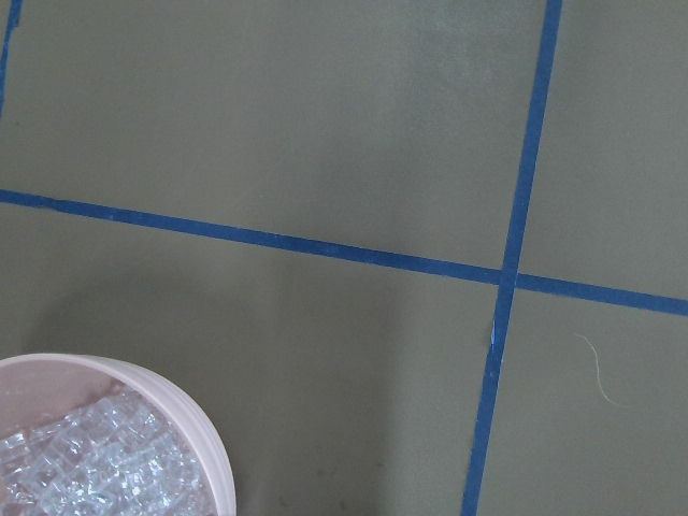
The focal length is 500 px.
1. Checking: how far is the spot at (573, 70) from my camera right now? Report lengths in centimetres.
33.3 cm
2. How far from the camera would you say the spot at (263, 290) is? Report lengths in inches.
14.0 in
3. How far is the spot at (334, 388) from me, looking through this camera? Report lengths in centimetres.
34.8 cm
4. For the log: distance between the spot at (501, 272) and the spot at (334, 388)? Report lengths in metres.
0.140 m
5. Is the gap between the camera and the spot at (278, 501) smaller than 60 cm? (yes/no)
Yes
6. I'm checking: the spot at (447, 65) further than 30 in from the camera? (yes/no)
No
